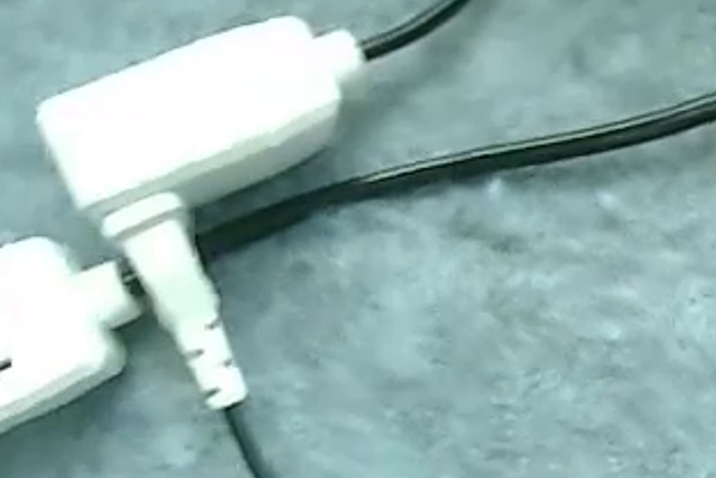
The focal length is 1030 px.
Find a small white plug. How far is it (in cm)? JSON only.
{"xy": [203, 120], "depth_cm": 17.4}
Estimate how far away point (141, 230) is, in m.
0.179
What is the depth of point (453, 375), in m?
0.201
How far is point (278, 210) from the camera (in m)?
0.200
